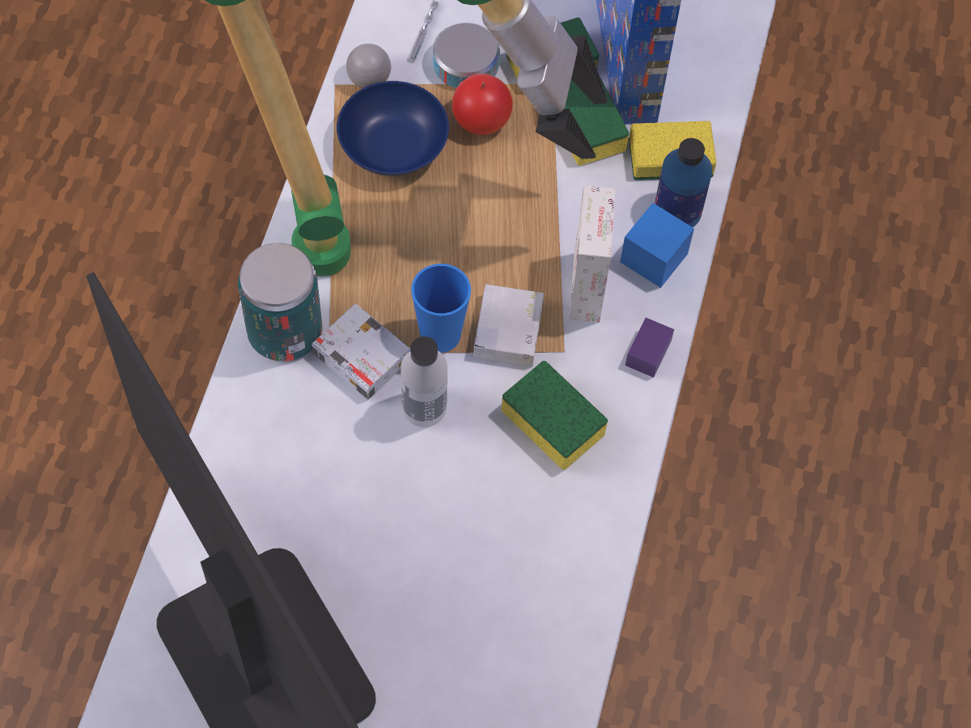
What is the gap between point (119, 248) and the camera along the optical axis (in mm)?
2958

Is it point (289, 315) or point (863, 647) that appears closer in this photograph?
point (289, 315)

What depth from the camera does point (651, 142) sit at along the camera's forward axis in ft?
7.412

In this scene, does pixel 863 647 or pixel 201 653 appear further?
pixel 863 647

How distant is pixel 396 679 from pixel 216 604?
0.263 m

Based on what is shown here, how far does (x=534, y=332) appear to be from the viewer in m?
2.138

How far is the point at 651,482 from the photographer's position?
208.6 centimetres

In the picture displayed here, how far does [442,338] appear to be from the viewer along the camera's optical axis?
2113mm

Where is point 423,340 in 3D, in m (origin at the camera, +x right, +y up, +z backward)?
(-0.067, 0.025, -1.996)

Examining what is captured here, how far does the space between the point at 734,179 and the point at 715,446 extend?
491mm

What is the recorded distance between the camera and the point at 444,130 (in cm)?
225.8

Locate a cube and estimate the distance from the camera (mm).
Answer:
(656, 245), 2160 mm

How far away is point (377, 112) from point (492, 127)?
0.151 metres

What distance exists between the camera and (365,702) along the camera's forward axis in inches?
76.75

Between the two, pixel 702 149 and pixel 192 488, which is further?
pixel 702 149

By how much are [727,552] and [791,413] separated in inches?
10.21

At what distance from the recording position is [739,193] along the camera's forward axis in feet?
9.971

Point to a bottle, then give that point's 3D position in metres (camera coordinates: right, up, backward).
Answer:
(684, 181), at (0.234, 0.214, -2.151)

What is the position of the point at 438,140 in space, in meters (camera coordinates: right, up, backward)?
(-0.058, 0.276, -2.264)
